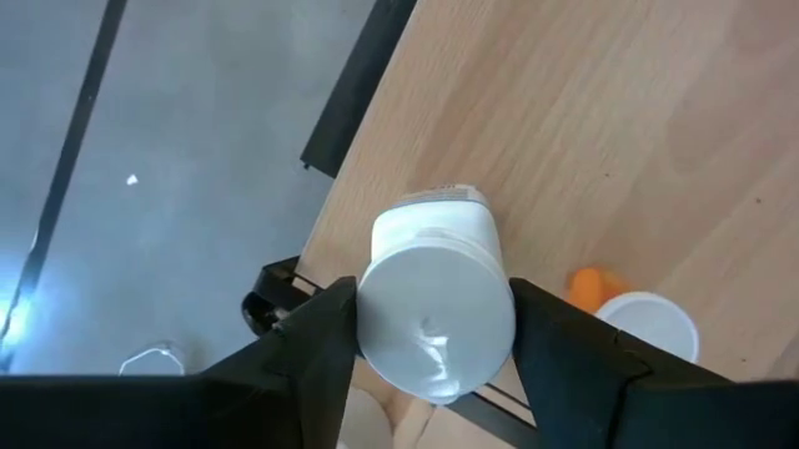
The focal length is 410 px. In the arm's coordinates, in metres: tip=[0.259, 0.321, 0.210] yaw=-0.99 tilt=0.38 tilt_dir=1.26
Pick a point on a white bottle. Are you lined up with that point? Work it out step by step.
White bottle: pixel (436, 306)
Where the gripper would land: (439, 298)
Error right in the image ≈ 0.002 m
Error up in the image ≈ 0.003 m
Image right, in the arm's axes = (cos(yaw), sin(yaw)) = (cos(-0.99), sin(-0.99)) = (0.549, -0.836)
Image up, in the arm's axes = (-sin(yaw), cos(yaw)) = (0.836, 0.549)
Move = error right · image right + error up · image up = 0.002 · (0.549, -0.836) + 0.003 · (0.836, 0.549) = (0.004, 0.000) m
Goal = tip + move = (0.259, 0.321) + (0.004, 0.000) = (0.263, 0.321) m
Distance to move = √(0.004² + 0.000²) = 0.004 m
Lined up (within 0.02 m)? 0.004 < 0.02, so yes
